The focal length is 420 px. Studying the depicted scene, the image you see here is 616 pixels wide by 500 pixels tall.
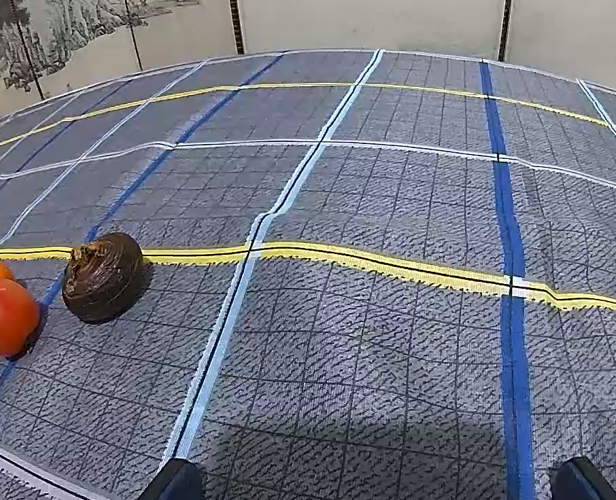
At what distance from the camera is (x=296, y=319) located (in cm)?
14.6

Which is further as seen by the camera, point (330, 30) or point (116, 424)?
point (330, 30)

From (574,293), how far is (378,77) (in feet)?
0.863

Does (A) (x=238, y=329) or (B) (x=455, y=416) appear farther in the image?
(A) (x=238, y=329)

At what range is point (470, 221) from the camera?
176mm

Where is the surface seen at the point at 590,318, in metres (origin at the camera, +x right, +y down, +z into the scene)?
(0.104, 0.021, 0.128)

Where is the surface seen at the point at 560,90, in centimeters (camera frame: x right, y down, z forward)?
(21.8, -16.1, 31.5)

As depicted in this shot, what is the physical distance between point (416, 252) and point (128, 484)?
135mm

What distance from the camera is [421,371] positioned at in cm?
12.3

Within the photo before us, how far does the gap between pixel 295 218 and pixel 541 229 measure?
0.112 m

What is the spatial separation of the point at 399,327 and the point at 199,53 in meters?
0.935

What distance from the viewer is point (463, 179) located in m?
0.204

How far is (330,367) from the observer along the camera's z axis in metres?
0.129

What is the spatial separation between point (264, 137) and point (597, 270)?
0.206 meters

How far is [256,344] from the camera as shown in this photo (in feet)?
0.461

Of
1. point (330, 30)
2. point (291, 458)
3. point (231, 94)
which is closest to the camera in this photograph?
point (291, 458)

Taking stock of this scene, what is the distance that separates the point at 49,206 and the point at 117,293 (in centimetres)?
15.5

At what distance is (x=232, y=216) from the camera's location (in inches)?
7.81

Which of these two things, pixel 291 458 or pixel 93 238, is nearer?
pixel 291 458

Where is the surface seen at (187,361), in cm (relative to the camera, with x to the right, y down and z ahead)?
(-4.3, 3.7, 14.0)

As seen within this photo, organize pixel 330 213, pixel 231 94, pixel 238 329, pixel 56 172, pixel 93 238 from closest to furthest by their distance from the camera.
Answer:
pixel 238 329 → pixel 330 213 → pixel 93 238 → pixel 56 172 → pixel 231 94

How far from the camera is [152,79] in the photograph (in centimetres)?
45.5

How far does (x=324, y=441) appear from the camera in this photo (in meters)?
0.110
